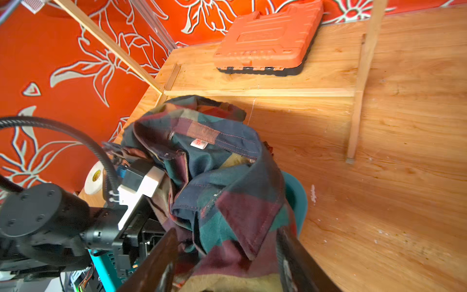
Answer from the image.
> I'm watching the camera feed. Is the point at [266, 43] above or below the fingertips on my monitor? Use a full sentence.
The point at [266, 43] appears above the fingertips in the photo.
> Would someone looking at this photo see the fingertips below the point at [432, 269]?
No.
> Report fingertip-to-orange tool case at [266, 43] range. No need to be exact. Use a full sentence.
The separation between the fingertips and the orange tool case at [266, 43] measures 45 centimetres.
